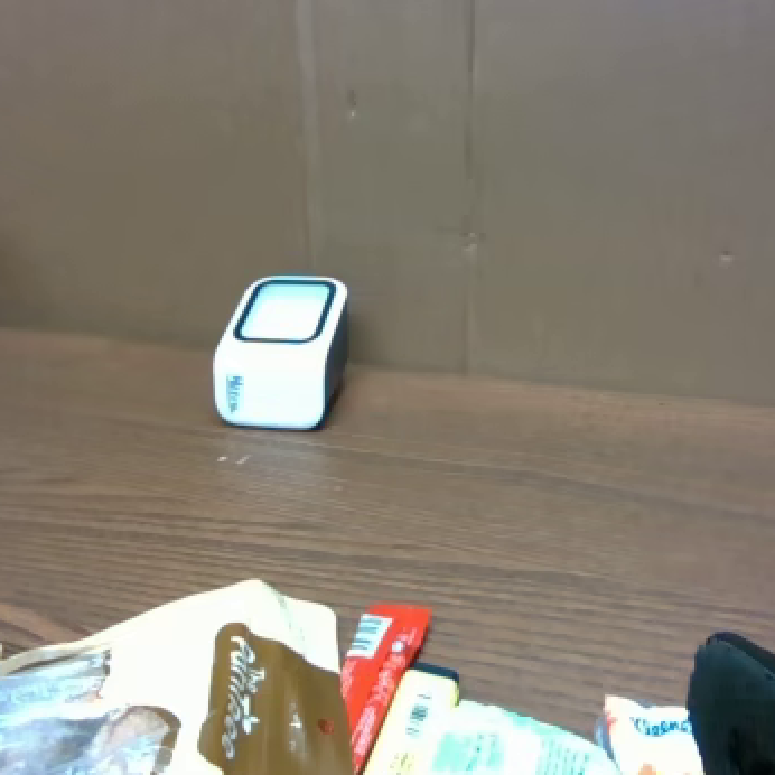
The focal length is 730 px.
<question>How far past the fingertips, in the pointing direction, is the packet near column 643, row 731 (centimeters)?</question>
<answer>Roughly 12.2 cm.</answer>
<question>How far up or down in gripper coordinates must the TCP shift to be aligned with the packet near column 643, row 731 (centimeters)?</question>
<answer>15.3 cm down.</answer>
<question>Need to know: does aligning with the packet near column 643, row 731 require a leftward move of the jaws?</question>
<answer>No.</answer>
